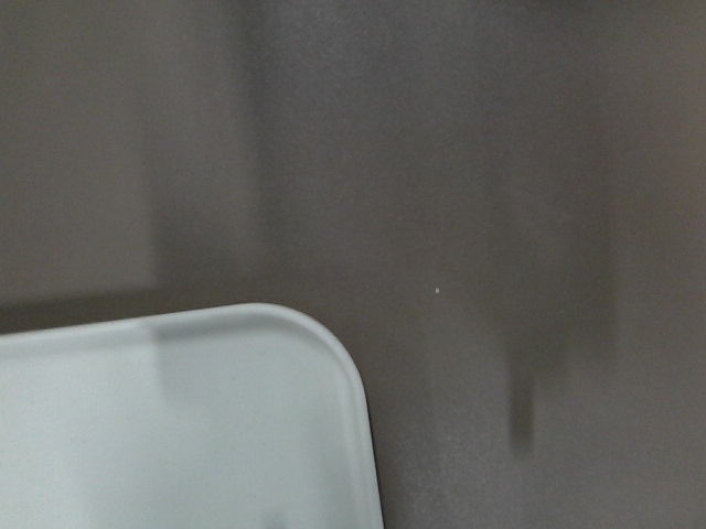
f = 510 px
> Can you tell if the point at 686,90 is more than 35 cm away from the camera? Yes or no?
no
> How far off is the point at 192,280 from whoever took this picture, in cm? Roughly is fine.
approx. 18 cm
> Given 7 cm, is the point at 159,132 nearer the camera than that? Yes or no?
no
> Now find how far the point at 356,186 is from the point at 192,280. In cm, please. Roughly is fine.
approx. 7 cm
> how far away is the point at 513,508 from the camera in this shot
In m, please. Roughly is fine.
approx. 0.18 m
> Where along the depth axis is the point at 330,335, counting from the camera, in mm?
approx. 174 mm
